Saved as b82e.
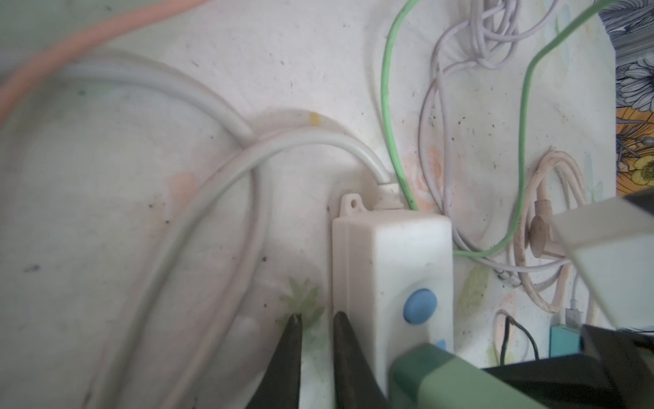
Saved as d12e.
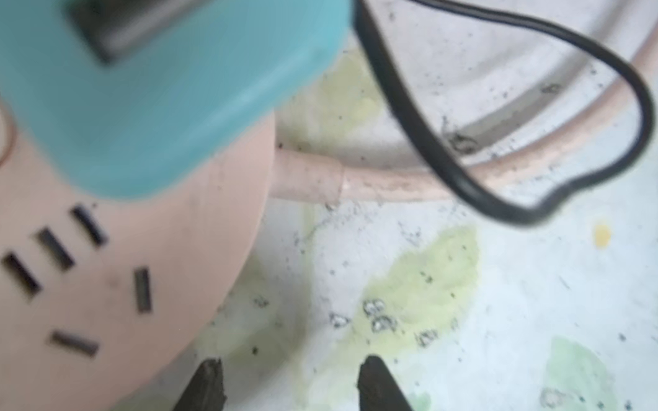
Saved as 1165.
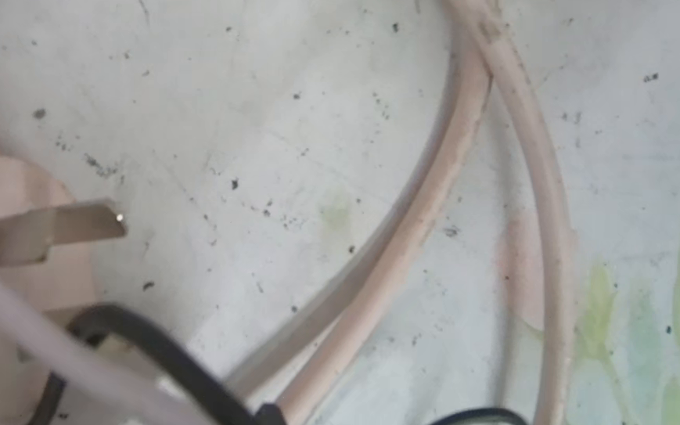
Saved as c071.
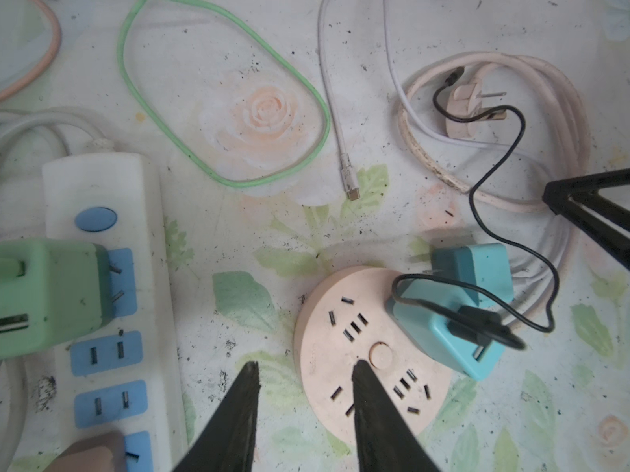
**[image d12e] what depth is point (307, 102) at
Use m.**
0.11

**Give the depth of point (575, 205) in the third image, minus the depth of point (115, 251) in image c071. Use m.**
0.05

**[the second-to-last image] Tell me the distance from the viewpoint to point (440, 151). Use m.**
0.15

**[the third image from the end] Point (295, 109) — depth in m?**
0.10

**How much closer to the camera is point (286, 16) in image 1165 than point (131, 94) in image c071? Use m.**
0.06

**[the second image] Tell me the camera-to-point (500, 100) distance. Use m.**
0.12

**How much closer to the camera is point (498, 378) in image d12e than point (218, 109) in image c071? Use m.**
0.04

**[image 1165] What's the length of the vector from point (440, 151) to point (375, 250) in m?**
0.03

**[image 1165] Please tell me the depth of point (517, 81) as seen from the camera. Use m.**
0.14

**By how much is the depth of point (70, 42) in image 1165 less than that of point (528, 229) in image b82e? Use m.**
0.12

